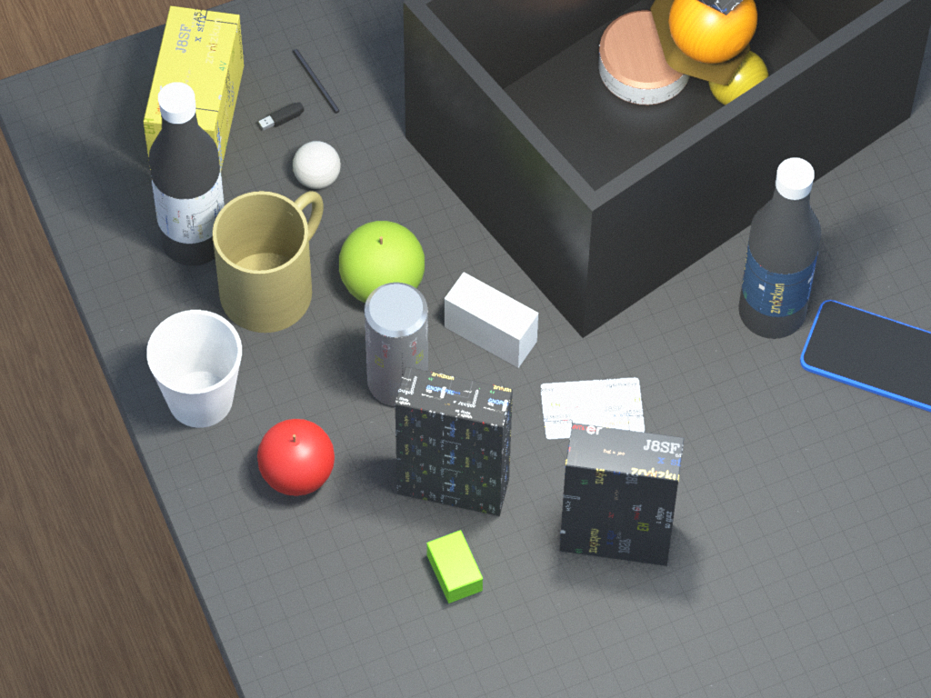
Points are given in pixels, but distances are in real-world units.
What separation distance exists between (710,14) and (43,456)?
108.7 centimetres

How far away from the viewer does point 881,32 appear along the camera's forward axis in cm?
300.7

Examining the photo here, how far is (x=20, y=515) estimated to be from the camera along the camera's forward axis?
147.51 inches

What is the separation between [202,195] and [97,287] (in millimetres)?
153

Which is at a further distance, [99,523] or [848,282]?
[99,523]

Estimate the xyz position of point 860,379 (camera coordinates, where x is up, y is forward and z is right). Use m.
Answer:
(-0.027, 3.062, 0.345)

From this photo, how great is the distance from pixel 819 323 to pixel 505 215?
0.957 feet

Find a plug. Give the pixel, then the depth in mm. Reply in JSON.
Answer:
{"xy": [282, 115], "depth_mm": 3183}

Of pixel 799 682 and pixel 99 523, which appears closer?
pixel 799 682

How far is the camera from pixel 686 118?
3194 mm

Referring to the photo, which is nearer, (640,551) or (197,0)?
(640,551)

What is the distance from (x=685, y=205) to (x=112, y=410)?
3.267 ft

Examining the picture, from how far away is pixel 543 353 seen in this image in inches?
121.33

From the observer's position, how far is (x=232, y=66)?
10.328 ft

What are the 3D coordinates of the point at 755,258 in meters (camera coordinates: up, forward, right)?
(0.077, 2.991, 0.248)

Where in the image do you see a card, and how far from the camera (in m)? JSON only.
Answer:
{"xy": [592, 405], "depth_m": 3.056}

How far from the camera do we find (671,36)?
10.246ft

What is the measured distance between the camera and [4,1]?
405.9 centimetres

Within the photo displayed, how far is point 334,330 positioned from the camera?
10.142ft
